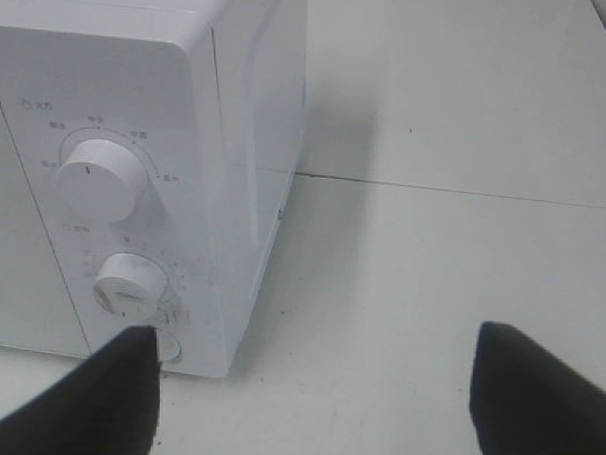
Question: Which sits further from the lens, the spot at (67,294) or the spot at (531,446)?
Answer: the spot at (67,294)

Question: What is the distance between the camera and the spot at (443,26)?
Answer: 848 mm

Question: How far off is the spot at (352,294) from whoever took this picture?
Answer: 469 mm

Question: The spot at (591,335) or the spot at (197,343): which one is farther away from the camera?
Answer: the spot at (591,335)

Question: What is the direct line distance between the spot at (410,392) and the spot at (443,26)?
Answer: 617 mm

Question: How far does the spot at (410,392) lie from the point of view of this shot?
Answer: 404 mm

